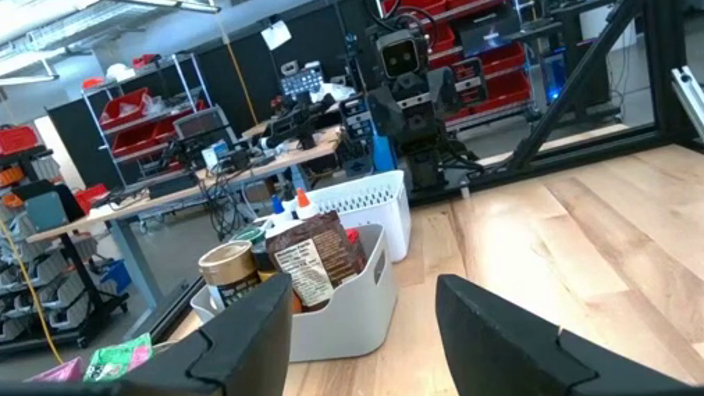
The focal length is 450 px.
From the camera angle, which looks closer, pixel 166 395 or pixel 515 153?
pixel 166 395

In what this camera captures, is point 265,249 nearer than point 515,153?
Yes

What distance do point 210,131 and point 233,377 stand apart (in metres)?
3.865

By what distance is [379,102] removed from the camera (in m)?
0.581

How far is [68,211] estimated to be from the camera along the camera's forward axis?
2.410 metres

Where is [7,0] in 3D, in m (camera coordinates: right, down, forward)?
(-3.310, -1.900, 4.193)

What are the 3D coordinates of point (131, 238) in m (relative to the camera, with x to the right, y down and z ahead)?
(-1.413, 0.258, 2.790)

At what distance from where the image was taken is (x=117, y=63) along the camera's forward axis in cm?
475.9

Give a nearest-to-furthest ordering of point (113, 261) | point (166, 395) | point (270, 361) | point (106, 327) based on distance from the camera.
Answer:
point (166, 395) → point (270, 361) → point (106, 327) → point (113, 261)

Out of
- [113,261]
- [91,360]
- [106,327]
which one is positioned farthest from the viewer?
[113,261]

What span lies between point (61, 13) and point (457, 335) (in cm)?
543.2

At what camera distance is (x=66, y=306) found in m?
2.642

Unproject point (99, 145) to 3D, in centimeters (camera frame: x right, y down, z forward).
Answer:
(-280.6, -58.8, 485.6)

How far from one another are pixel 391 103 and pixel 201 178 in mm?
1945

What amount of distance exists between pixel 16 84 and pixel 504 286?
5.635m

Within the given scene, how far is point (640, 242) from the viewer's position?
46.6cm

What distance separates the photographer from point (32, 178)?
2581 mm

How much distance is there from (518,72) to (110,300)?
13.280 ft

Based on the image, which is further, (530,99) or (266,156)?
(530,99)

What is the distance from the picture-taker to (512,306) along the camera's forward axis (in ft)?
0.278

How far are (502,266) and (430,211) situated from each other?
0.231m

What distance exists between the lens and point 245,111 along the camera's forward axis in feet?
16.175

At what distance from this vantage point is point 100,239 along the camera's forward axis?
134.33 inches
